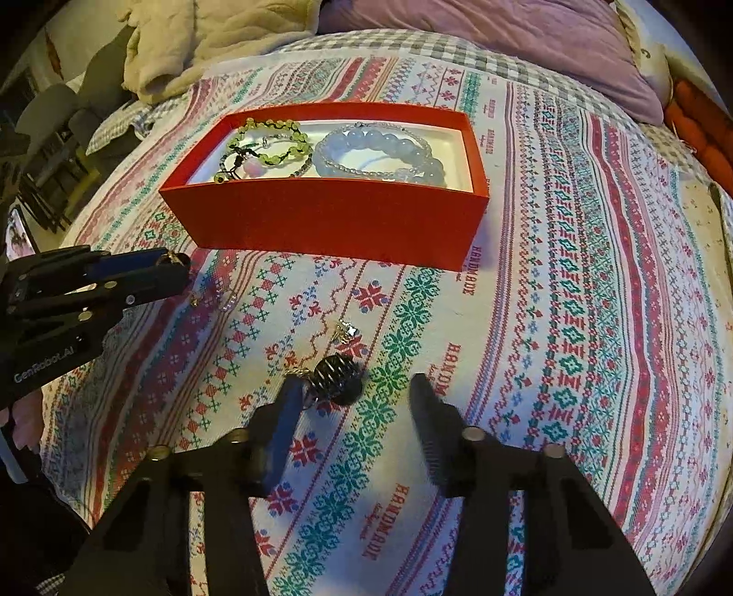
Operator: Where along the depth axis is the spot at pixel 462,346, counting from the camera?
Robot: Around 13.9 centimeters
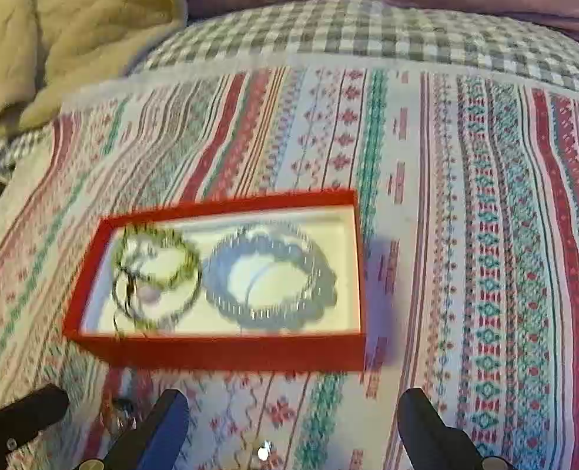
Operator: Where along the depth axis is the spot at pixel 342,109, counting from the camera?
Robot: Around 33.9 centimeters
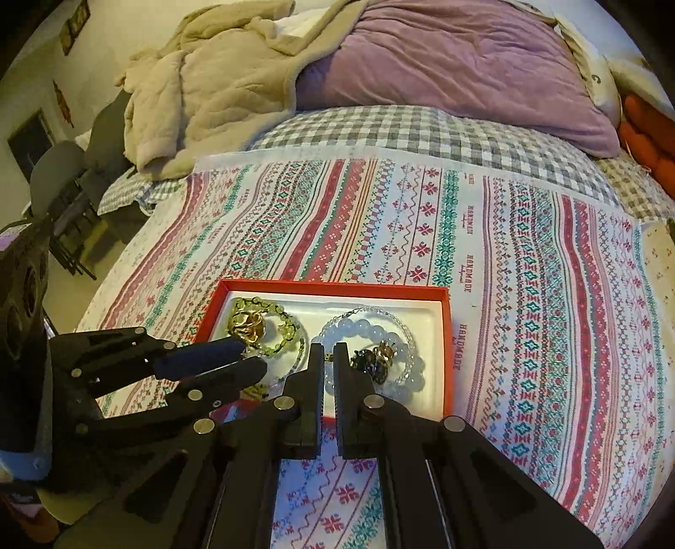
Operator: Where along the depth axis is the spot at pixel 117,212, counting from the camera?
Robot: Around 78.4 centimeters
